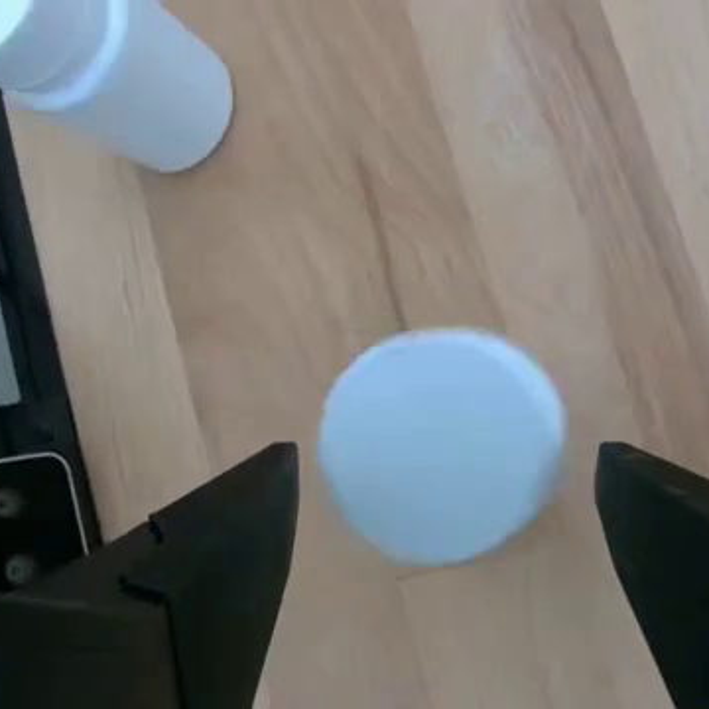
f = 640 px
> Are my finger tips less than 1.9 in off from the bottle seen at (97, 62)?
nope
